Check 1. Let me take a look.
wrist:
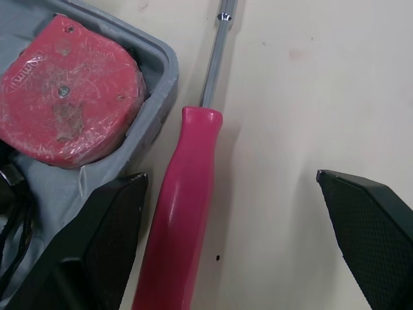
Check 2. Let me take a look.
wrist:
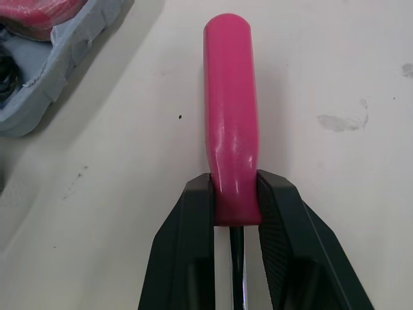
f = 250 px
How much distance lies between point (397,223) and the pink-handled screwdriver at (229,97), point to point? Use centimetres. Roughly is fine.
9

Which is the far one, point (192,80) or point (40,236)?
point (192,80)

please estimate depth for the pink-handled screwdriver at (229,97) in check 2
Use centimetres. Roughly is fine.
10

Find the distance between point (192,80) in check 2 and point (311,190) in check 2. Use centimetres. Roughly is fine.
8

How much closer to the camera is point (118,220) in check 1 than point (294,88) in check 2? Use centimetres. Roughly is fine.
6

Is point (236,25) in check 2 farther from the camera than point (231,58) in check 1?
no

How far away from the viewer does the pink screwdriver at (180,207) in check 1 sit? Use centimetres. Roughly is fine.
9

